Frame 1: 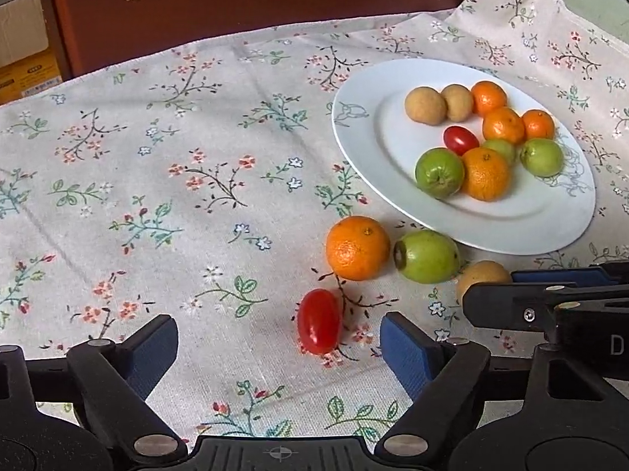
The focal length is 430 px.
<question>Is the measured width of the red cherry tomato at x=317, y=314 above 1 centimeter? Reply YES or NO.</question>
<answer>YES</answer>
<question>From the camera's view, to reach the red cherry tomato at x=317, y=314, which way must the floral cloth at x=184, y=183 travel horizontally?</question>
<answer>right</answer>
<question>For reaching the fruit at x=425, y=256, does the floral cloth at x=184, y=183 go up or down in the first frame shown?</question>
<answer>down</answer>
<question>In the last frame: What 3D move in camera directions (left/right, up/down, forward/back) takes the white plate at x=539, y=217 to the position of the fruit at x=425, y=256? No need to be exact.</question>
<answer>9 centimeters to the left / 2 centimeters down / 3 centimeters back</answer>
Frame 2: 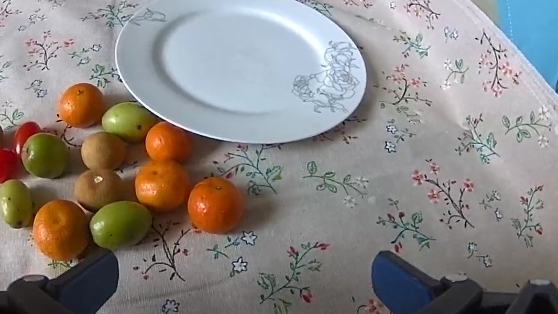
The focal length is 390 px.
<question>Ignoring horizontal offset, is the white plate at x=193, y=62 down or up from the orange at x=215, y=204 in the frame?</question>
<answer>up</answer>
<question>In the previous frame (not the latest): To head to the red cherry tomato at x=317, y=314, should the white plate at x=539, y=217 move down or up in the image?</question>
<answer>down</answer>
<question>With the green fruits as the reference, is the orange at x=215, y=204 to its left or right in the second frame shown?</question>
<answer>right</answer>
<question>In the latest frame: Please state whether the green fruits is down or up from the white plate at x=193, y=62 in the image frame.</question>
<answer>down</answer>
